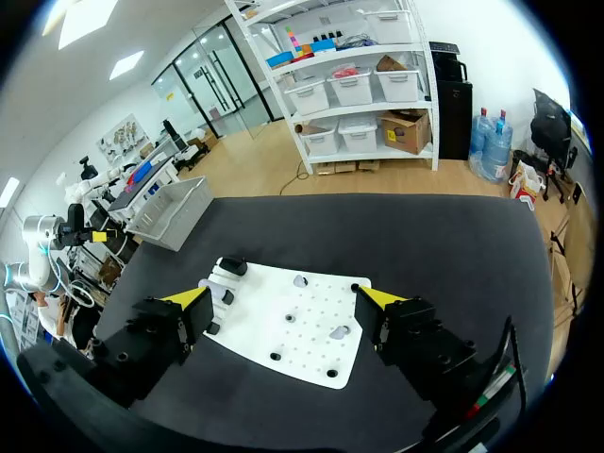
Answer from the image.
Quick one: depth of the spot at (x=415, y=109)?
(A) 52 centimetres
(B) 240 centimetres
(C) 111 centimetres
-> C
closer one? the spot at (x=299, y=137) / the spot at (x=295, y=369)
(A) the spot at (x=299, y=137)
(B) the spot at (x=295, y=369)
-> B
Does the spot at (x=226, y=99) fall at a range of less than 200 centimetres from the camera?
(A) Yes
(B) No
-> B
Assess if the spot at (x=265, y=198) is at a larger distance from the camera than the spot at (x=159, y=126).
(A) Yes
(B) No
-> B
Guess how far the spot at (x=400, y=149) is from the lens.
(A) 31 centimetres
(B) 64 centimetres
(C) 134 centimetres
(D) 281 centimetres
-> C
